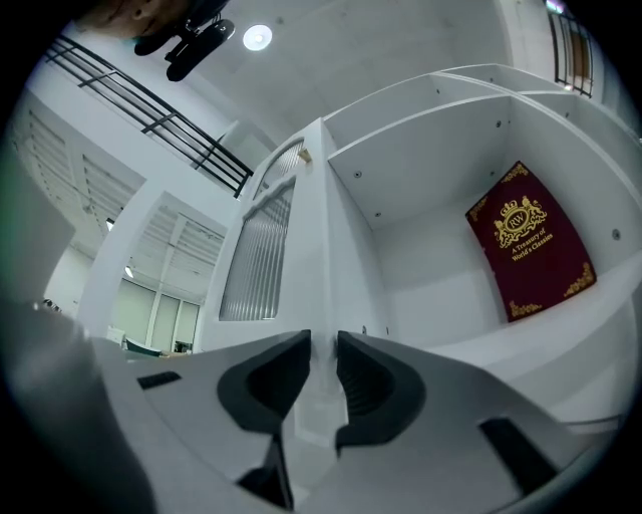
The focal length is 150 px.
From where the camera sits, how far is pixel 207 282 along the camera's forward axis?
3289 millimetres

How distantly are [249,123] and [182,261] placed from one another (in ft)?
10.86

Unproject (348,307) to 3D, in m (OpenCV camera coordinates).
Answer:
(0.024, 0.050, 0.143)

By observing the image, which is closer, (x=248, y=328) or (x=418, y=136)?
(x=248, y=328)

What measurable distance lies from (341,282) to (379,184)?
0.25 metres

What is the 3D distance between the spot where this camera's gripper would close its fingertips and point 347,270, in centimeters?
7.5

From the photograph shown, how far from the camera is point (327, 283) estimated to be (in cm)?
13.3

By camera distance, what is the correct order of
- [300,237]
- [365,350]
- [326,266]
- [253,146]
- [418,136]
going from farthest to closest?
[253,146]
[418,136]
[300,237]
[326,266]
[365,350]

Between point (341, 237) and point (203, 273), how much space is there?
12.520 feet

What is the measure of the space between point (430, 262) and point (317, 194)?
293 millimetres

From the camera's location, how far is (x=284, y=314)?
0.460 feet

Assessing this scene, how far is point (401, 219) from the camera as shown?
38.3 centimetres

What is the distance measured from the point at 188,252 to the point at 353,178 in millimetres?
3125

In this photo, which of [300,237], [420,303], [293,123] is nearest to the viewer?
[300,237]

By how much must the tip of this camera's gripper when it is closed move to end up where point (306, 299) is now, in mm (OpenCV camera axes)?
(-9, -13, 29)

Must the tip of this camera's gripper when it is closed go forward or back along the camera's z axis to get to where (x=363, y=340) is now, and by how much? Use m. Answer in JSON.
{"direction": "back", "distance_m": 0.020}

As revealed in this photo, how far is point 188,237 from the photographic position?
188.7cm

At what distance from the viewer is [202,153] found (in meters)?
1.70

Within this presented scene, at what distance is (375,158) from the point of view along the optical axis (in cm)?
24.4

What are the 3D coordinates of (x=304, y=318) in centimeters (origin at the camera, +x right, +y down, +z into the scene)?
(-1.7, 5.6, 12.9)

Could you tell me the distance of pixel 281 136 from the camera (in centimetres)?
327.9

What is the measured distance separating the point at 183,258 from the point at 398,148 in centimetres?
353.4

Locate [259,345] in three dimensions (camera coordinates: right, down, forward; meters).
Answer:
(-0.036, 0.050, 0.074)

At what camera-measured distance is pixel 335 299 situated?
13.1 centimetres

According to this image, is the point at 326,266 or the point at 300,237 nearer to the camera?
the point at 326,266

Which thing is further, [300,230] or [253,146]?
[253,146]

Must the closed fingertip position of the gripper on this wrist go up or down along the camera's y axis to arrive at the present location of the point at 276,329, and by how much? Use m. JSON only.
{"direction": "down", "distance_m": 0.020}
